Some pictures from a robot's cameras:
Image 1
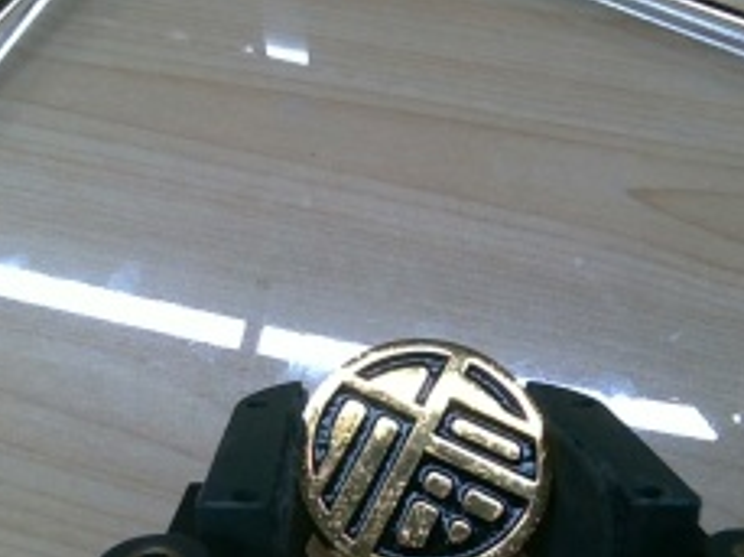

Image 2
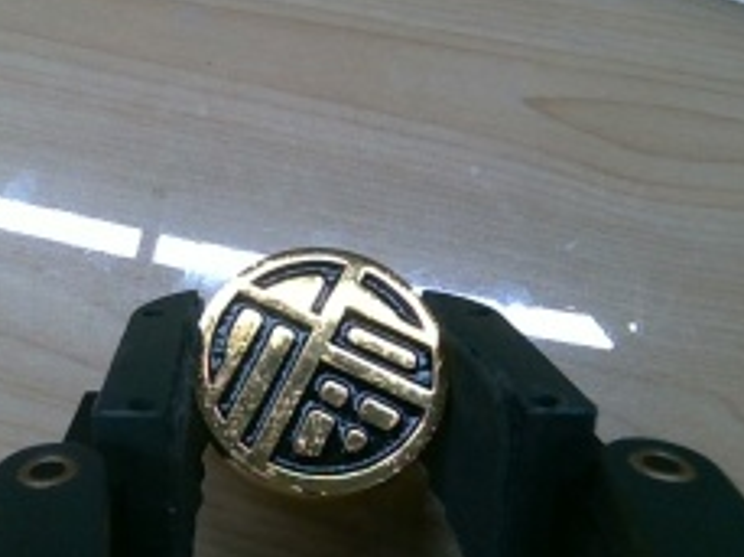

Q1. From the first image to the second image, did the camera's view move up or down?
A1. down

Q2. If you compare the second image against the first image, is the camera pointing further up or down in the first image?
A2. up

